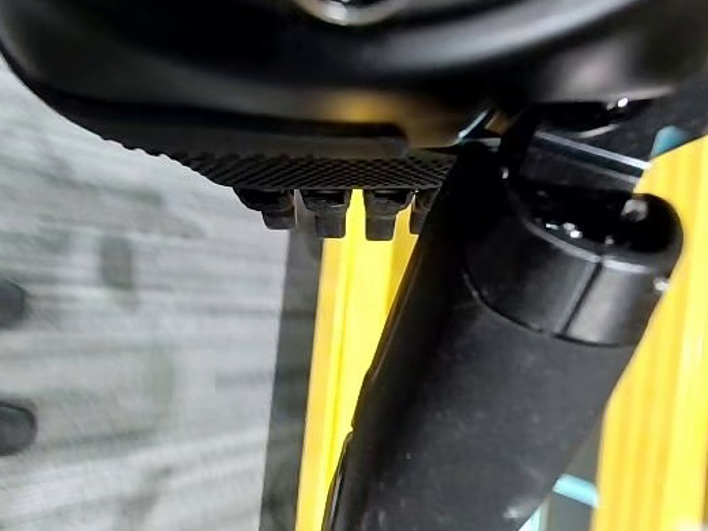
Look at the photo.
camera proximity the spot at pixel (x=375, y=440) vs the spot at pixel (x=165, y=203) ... the spot at pixel (x=375, y=440)
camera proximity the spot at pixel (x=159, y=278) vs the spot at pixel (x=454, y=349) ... the spot at pixel (x=454, y=349)
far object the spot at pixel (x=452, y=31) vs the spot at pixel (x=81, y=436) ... the spot at pixel (x=81, y=436)
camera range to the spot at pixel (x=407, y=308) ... 73 mm
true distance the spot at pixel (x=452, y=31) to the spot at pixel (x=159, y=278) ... 645 mm
